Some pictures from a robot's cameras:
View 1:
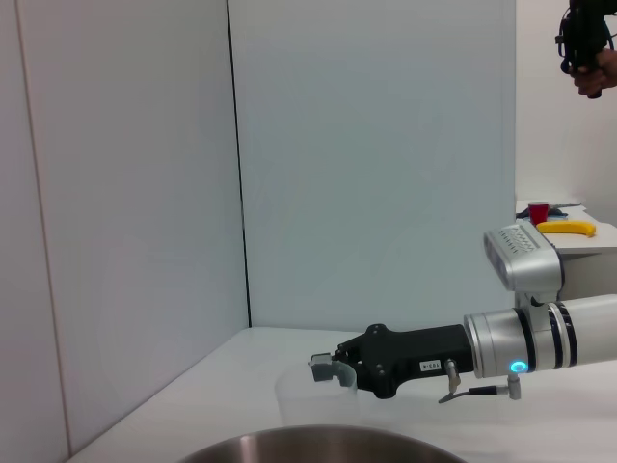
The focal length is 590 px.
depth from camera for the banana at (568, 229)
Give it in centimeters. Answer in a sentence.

The banana at (568, 229) sits 183.0 cm from the camera.

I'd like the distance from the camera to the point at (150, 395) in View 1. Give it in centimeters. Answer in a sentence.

As far as I can tell, the point at (150, 395) in View 1 is 69.6 cm from the camera.

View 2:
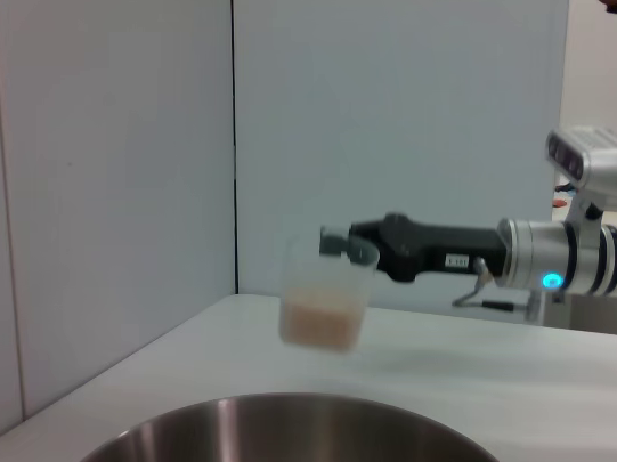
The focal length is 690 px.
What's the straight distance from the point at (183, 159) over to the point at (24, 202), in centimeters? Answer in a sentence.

The point at (24, 202) lies at a distance from the point at (183, 159) of about 25.2 cm.

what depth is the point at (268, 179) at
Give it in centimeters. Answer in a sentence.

The distance from the camera to the point at (268, 179) is 91.3 cm.

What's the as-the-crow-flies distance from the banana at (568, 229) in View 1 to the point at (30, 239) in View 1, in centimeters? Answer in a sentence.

The direct distance between the banana at (568, 229) in View 1 and the point at (30, 239) in View 1 works out to 168.3 cm.

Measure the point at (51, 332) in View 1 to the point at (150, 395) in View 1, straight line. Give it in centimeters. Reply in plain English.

Straight-line distance, the point at (51, 332) in View 1 to the point at (150, 395) in View 1: 18.6 cm.

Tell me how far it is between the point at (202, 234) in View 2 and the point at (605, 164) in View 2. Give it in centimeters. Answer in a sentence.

Measured in 3D, the distance from the point at (202, 234) in View 2 to the point at (605, 164) in View 2 is 48.8 cm.

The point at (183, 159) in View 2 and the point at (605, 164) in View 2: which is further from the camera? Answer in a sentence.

Ranking the point at (183, 159) in View 2 and the point at (605, 164) in View 2 by depth, the farther comes out as the point at (183, 159) in View 2.

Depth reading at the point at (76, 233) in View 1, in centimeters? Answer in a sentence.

As far as I can tell, the point at (76, 233) in View 1 is 57.5 cm from the camera.

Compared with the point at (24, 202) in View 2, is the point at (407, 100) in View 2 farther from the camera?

yes

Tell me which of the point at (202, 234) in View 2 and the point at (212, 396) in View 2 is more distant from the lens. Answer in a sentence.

Between the point at (212, 396) in View 2 and the point at (202, 234) in View 2, the one that lies farther from the camera is the point at (202, 234) in View 2.

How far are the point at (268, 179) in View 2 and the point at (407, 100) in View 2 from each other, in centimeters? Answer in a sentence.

As the crow flies, the point at (268, 179) in View 2 to the point at (407, 100) in View 2 is 20.8 cm.

